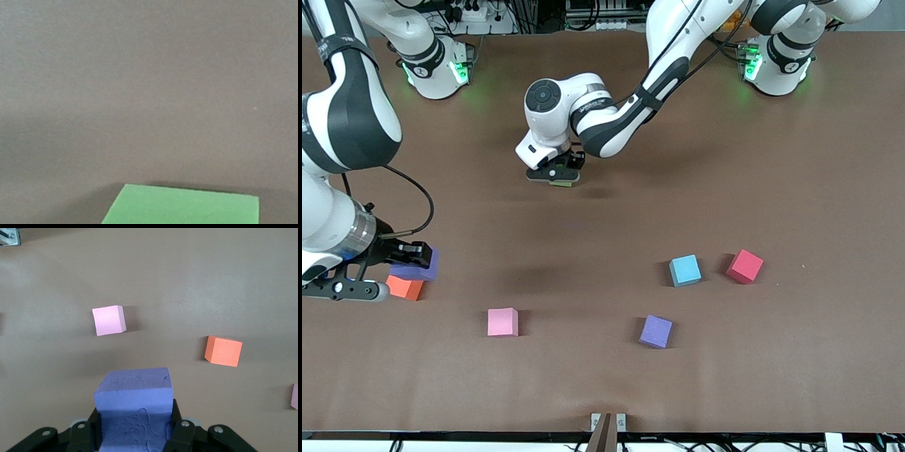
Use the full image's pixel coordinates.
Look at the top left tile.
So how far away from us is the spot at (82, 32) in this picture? Approx. 189 millimeters.
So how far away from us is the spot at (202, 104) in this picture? Approx. 187 millimeters.
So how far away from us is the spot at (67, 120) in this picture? Approx. 195 millimeters.
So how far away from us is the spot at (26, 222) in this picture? Approx. 206 millimeters.
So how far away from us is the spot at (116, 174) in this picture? Approx. 197 millimeters.
